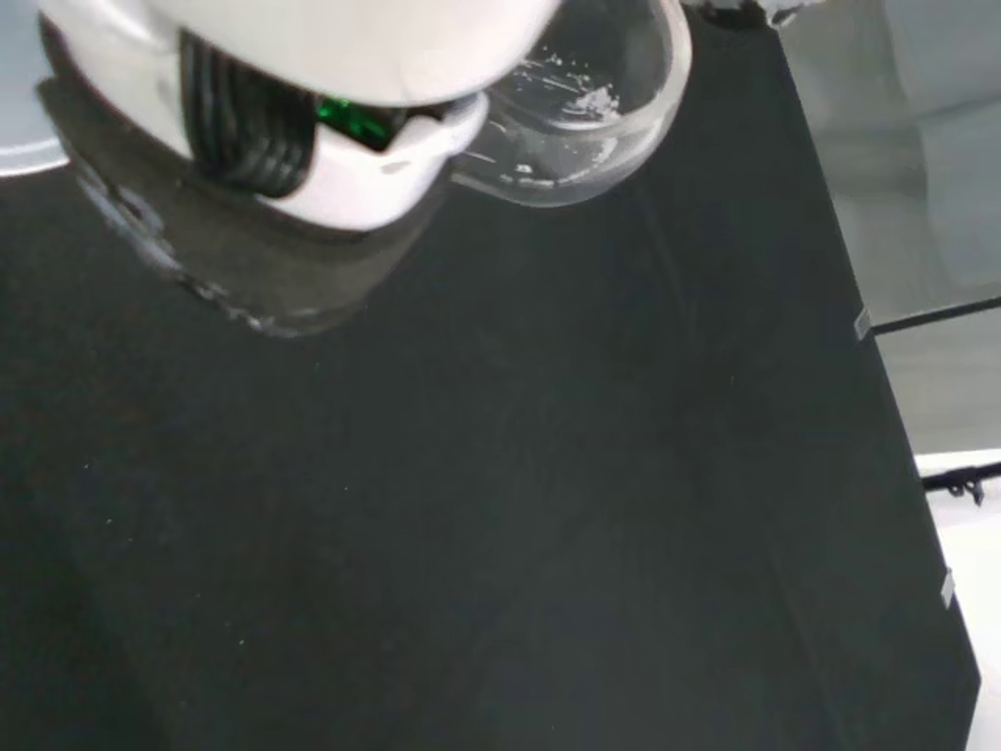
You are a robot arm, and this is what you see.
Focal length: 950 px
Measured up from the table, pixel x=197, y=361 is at 0.0 centimetres.
